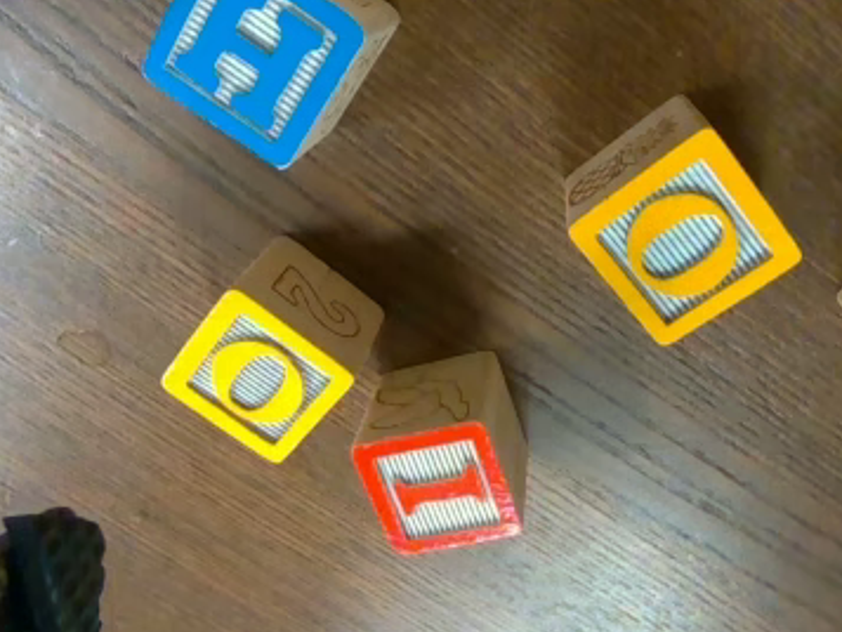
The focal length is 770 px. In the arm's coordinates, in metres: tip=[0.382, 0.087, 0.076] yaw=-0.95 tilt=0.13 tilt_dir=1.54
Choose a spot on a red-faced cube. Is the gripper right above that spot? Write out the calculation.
Red-faced cube: at (442, 449)
Where the gripper would land: (513, 289)
Gap right in the picture ≈ -0.012 m
Gap up in the picture ≈ -0.023 m
Picture right, in the arm's axes = (cos(yaw), sin(yaw)) = (cos(-0.95), sin(-0.95)) = (0.582, -0.813)
Picture up, in the arm's axes = (-sin(yaw), cos(yaw)) = (0.813, 0.582)
Move = gap right * picture right + gap up * picture up = -0.012 * (0.582, -0.813) + (-0.023) * (0.813, 0.582) = (-0.026, -0.004) m
Goal = tip + move = (0.382, 0.087) + (-0.026, -0.004) = (0.356, 0.083) m
Length of the move = sqrt((-0.026)^2 + (-0.004)^2) = 0.026 m
Lined up (within 0.02 m)? 0.026 >= 0.02, so no
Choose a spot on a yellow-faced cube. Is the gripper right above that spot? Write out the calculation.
Yellow-faced cube: at (678, 232)
Where the gripper would land: (513, 289)
Gap right in the picture ≈ 0.030 m
Gap up in the picture ≈ 0.025 m
Picture right, in the arm's axes = (cos(yaw), sin(yaw)) = (cos(-0.95), sin(-0.95)) = (0.582, -0.813)
Picture up, in the arm's axes = (-sin(yaw), cos(yaw)) = (0.813, 0.582)
Move = gap right * picture right + gap up * picture up = 0.030 * (0.582, -0.813) + 0.025 * (0.813, 0.582) = (0.038, -0.010) m
Goal = tip + move = (0.382, 0.087) + (0.038, -0.010) = (0.420, 0.077) m
Length of the move = sqrt(0.038^2 + (-0.010)^2) = 0.039 m
Lined up (within 0.02 m)? 0.039 >= 0.02, so no
